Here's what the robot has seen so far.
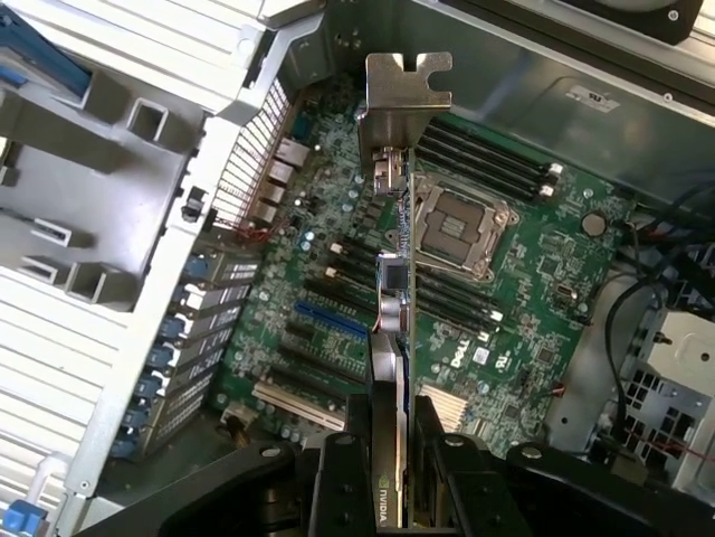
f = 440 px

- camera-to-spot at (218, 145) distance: 23.9 cm
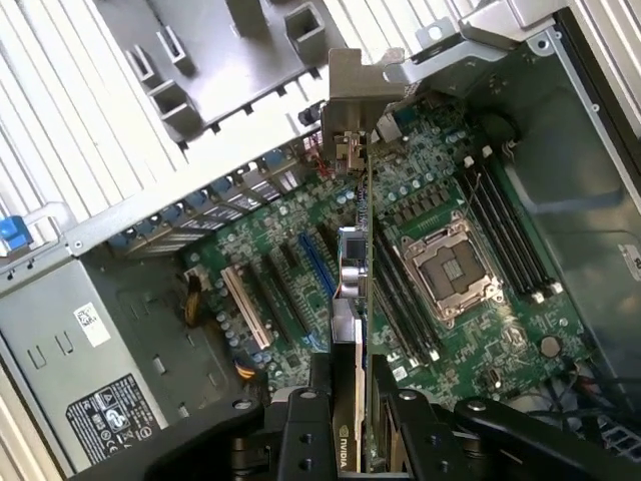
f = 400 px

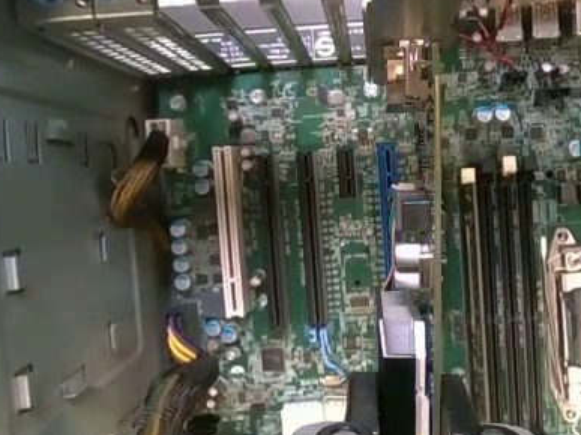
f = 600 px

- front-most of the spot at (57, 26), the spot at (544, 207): the spot at (57, 26)
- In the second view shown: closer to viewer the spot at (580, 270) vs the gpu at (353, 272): the gpu at (353, 272)
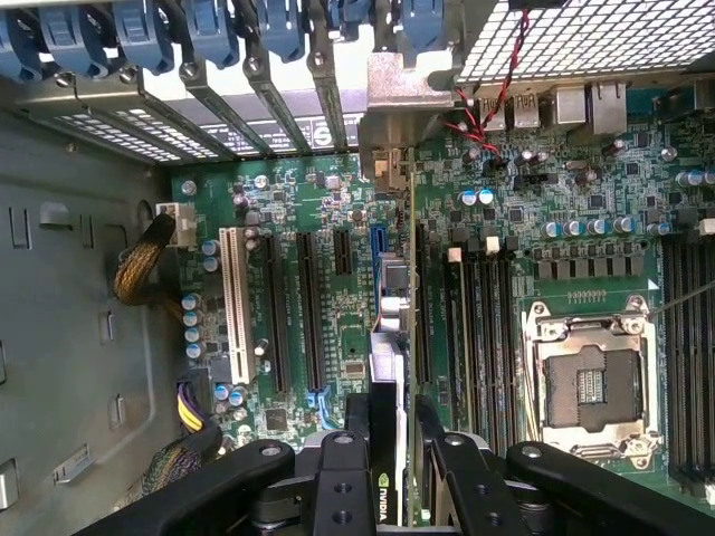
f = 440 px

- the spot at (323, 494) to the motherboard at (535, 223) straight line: 20.6 cm
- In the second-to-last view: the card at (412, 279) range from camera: 15.6 cm
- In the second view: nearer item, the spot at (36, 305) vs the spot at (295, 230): the spot at (36, 305)
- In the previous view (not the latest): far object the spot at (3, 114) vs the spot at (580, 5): the spot at (580, 5)
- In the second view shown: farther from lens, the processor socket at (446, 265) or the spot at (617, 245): the processor socket at (446, 265)
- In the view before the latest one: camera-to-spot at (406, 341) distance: 14.3 cm
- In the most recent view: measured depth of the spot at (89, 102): 14.1 cm
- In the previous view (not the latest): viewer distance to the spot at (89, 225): 25.2 cm
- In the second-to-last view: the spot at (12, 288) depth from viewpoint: 20.0 cm
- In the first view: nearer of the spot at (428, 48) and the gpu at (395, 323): the gpu at (395, 323)
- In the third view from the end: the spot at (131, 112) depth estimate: 41.3 cm
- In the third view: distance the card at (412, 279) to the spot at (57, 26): 14.7 cm
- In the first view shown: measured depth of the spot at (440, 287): 38.4 cm
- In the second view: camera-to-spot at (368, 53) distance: 40.2 cm
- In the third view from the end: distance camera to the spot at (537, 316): 39.0 cm
